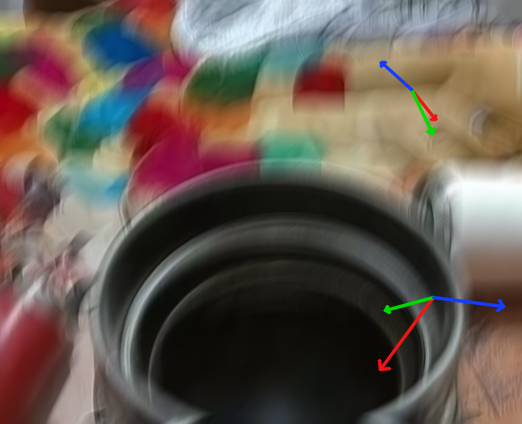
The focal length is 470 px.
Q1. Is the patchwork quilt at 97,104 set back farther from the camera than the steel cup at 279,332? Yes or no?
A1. yes

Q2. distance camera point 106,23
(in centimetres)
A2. 92.9

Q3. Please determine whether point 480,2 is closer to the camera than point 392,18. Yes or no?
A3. no

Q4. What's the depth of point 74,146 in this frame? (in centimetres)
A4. 68.4

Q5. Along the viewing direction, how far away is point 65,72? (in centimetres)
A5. 79.3

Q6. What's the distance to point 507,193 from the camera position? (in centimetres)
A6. 26.9

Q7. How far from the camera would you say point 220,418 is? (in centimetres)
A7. 11.3

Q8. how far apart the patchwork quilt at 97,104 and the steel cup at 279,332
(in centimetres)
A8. 74.5

